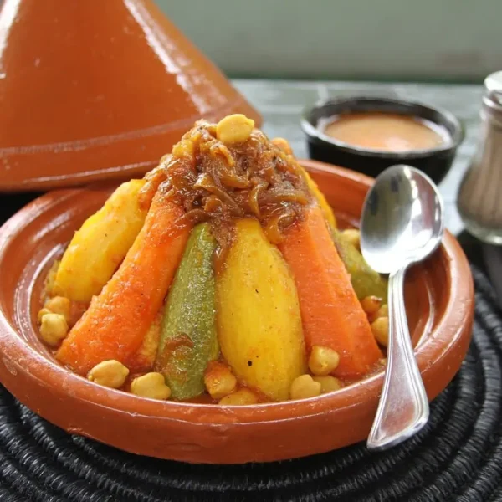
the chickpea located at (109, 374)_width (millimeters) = 12
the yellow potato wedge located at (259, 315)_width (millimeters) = 38
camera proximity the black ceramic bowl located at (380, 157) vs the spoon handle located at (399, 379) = spoon handle
